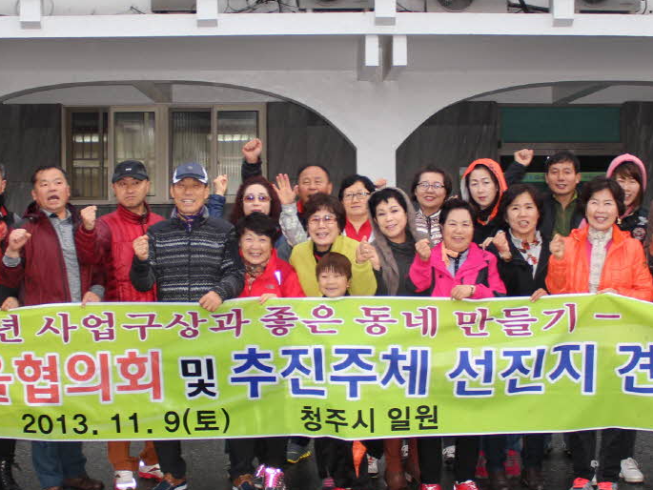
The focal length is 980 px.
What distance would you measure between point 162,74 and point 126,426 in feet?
24.5

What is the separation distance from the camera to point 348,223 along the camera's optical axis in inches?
231

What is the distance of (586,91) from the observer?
545 inches

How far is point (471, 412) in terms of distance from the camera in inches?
205

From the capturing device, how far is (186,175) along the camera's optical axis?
5.22m

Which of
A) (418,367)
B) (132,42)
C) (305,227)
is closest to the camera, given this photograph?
(418,367)

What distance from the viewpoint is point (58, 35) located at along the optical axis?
1100 centimetres

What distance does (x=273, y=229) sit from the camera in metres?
5.37

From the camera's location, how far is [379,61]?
11308mm

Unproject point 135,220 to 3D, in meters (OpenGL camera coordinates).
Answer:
(-1.09, 0.14, -5.57)

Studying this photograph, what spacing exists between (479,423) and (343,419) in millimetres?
711

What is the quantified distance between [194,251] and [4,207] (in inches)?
45.9

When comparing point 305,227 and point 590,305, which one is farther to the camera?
point 305,227

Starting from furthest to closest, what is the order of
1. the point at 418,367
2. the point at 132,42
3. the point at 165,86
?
the point at 165,86 → the point at 132,42 → the point at 418,367

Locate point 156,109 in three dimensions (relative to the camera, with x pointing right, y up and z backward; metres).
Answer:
(-2.74, 2.20, -15.71)

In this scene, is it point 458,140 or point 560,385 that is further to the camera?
point 458,140

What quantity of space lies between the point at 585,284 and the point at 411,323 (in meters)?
0.99

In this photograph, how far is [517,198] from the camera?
5505 mm

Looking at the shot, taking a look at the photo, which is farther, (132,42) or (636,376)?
(132,42)

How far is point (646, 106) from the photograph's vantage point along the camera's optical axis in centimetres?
1602

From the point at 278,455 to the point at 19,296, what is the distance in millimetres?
1653

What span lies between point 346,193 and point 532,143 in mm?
10775

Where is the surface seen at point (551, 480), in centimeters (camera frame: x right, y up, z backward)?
(127, -133, -569)
